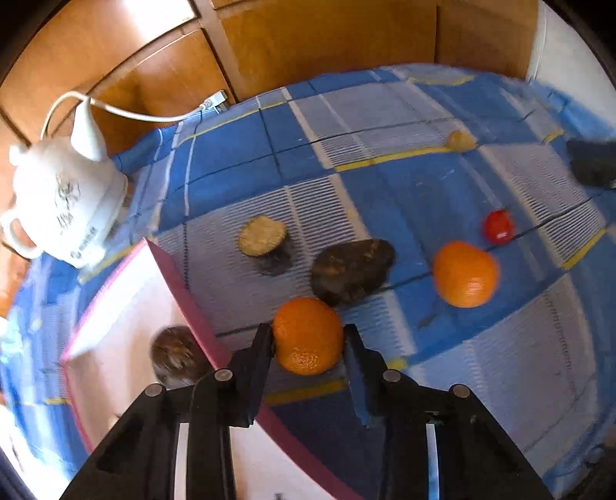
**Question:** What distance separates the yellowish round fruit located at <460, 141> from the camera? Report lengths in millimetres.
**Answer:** Its depth is about 168 millimetres.

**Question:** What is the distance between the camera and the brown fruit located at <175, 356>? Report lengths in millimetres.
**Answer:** Maybe 118 millimetres.

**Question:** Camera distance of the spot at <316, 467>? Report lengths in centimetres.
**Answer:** The camera is 9.2 centimetres from the spot at <316, 467>.

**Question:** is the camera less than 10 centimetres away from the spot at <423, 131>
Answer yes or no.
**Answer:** no

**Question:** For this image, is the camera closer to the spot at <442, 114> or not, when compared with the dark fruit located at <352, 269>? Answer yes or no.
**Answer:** no

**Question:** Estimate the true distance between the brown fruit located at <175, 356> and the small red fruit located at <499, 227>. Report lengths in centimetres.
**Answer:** I get 23.0 centimetres.

